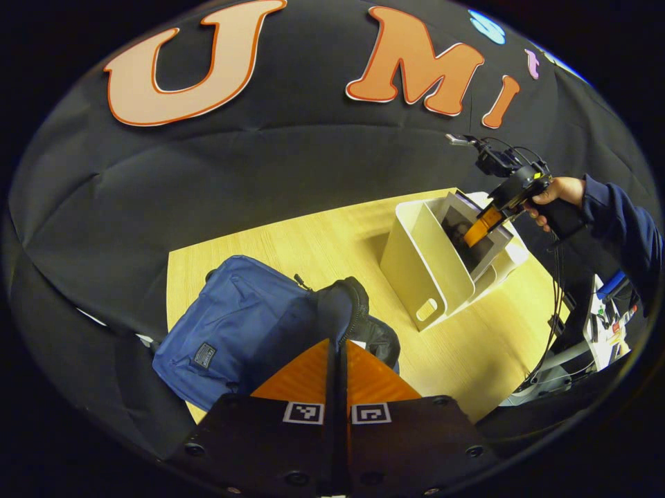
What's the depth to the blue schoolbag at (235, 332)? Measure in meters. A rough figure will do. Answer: I'd say 0.32 m.
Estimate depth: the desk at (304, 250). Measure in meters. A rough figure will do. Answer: The depth is 0.58 m.
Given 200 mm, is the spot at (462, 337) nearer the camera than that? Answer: no
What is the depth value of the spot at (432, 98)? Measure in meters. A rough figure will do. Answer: Looks like 0.39 m.
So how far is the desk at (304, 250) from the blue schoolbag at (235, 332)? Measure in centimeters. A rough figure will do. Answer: The distance is about 31 cm.
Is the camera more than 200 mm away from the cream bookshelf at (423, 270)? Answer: yes
